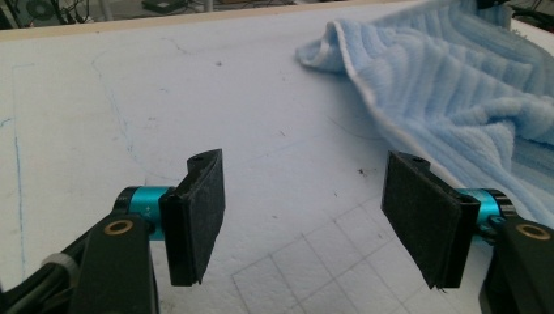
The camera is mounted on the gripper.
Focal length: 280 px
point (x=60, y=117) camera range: 0.179 metres
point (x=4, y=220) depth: 0.128 metres
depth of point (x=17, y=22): 1.130 metres
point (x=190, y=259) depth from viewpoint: 0.070 metres
